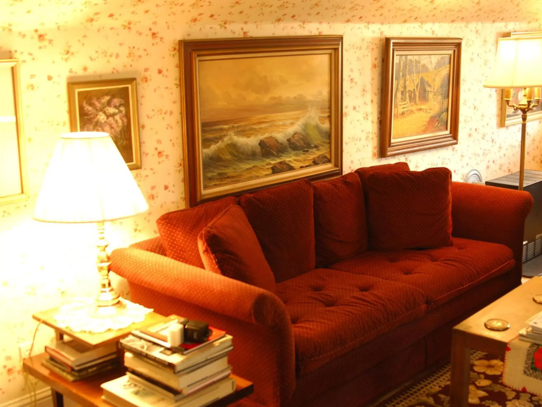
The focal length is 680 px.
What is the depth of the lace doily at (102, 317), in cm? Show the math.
Endpoints: (53, 316), (146, 315)
Physical span ≈ 35.3 cm
Span in the image = √((146 − 53)² + (316 − 315)²) = 93 px
Depth = focal length × physical span / span in the image = 680 × 35.3 / 93 = 258.1 cm
